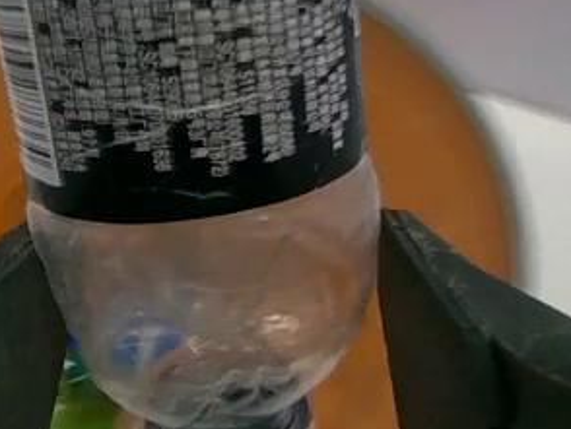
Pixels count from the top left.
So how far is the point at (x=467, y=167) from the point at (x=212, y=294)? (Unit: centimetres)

about 22.0 centimetres

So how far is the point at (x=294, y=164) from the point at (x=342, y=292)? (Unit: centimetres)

about 2.5 centimetres

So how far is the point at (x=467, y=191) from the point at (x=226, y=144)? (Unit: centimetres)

about 22.5 centimetres

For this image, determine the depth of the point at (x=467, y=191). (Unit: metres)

about 0.317 metres

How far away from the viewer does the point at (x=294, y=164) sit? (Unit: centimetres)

about 11.4 centimetres

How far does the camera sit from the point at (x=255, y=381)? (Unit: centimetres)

about 12.4 centimetres

